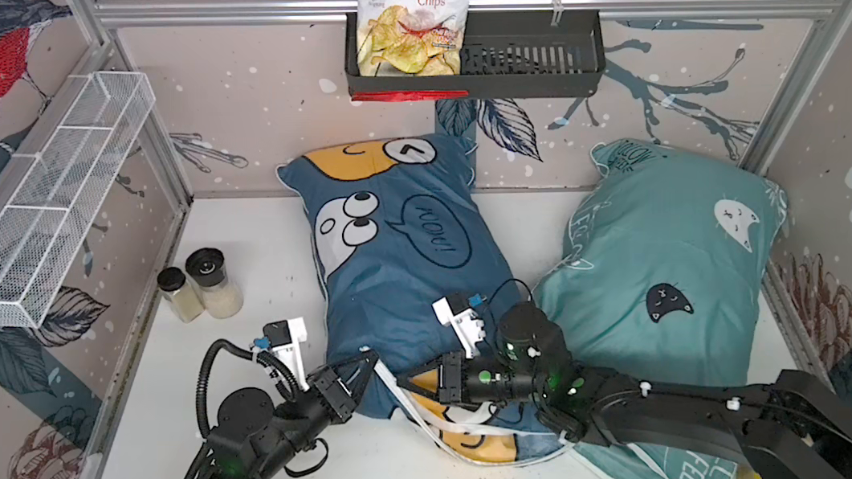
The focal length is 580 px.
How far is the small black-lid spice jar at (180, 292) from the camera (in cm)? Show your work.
Actual span: about 10.7 cm
Opposite edges: (163, 267), (198, 316)
Apparent span = sqrt((198 - 163)^2 + (316 - 267)^2) = 60 px
Distance from the camera = focal length * actual span / apparent span = 580 * 10.7 / 60 = 103.4 cm
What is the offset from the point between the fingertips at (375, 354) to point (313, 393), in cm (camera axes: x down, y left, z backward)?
3.3, 6.7, 7.0
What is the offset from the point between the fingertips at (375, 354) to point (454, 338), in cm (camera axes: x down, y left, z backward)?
-2.5, -10.4, 2.4
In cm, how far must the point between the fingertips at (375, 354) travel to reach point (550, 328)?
24.5
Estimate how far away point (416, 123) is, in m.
1.164
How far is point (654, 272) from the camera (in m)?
0.899
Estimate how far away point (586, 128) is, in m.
1.182
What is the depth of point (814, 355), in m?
1.036
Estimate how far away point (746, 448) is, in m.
0.465
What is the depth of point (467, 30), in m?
0.901
